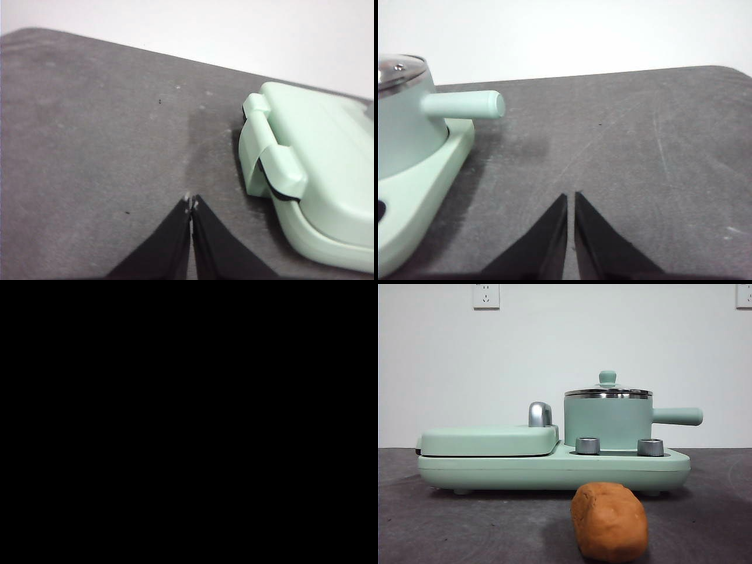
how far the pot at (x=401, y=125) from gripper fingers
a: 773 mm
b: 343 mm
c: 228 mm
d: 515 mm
c
